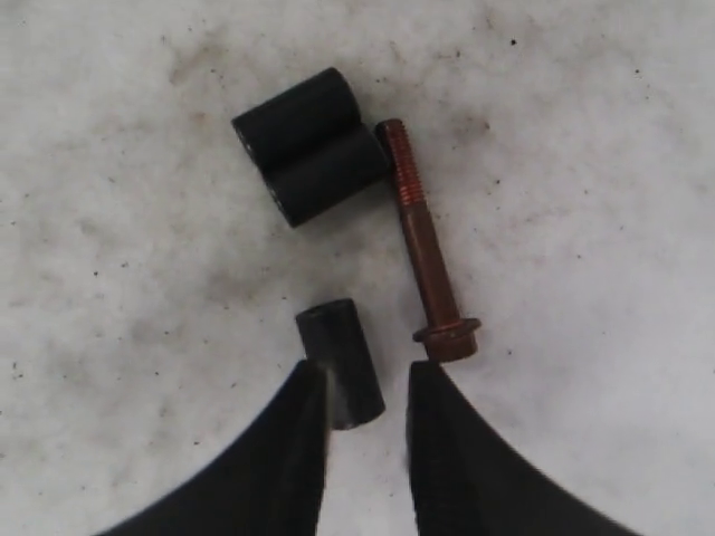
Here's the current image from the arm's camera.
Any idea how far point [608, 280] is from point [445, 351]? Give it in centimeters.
6.3
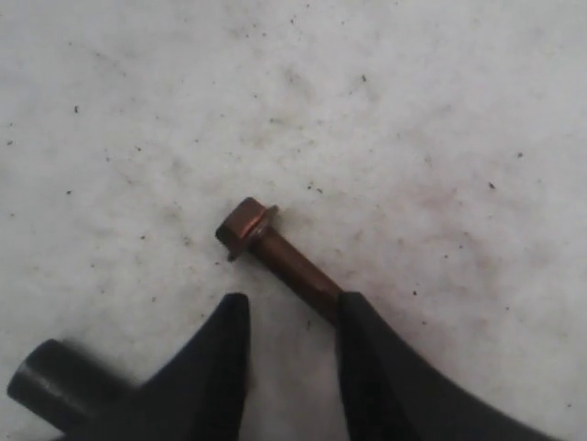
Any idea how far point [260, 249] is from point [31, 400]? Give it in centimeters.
7.3
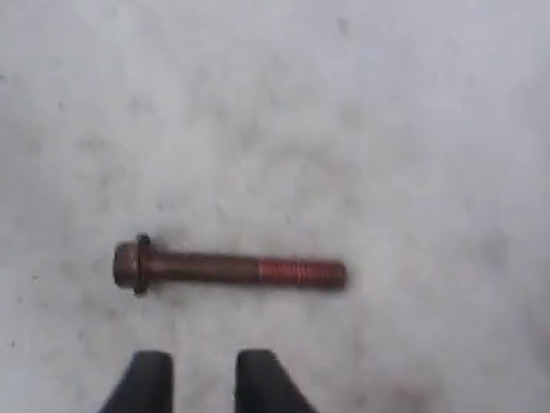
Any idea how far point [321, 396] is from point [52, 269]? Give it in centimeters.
10.0
